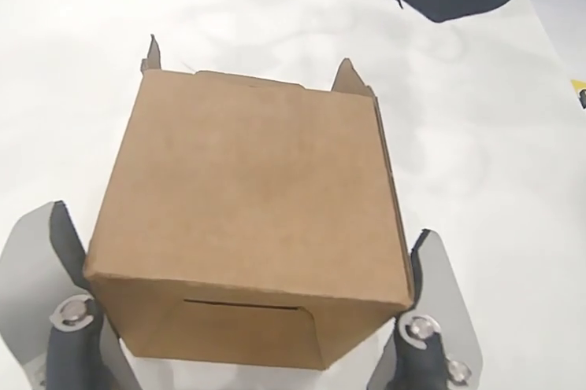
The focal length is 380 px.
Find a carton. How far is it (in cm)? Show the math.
Position in the image: (250, 173)
Endpoints: (96, 224), (400, 213)
Size in pixels = √((400 − 96)² + (224 − 213)²) = 304 px
Real size ≈ 8.3 cm
Distance from the camera = focal length × real size ÷ size in pixels = 380 × 8.3 ÷ 304 = 10.4 cm
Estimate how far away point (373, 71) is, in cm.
28.3
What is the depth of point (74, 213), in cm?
18.9
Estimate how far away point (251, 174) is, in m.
0.109
